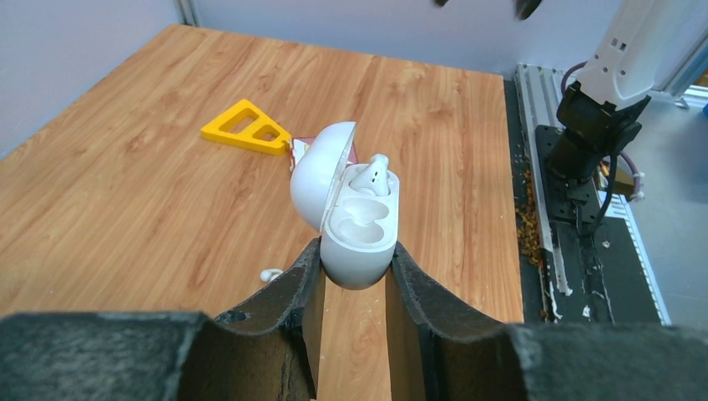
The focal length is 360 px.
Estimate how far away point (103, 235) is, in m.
0.428
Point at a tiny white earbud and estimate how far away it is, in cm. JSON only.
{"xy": [370, 183], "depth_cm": 13.1}
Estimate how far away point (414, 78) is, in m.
0.684
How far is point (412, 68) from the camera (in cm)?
70.7
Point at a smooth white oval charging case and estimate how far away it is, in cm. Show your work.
Pixel: (352, 216)
Edges: (318, 134), (384, 272)
Span in the image = √((384 − 318)² + (272 − 134)²) = 153 px
True span ≈ 5.4 cm
Distance from the camera = focal length × true span ÷ span in the image = 360 × 5.4 ÷ 153 = 12.7 cm
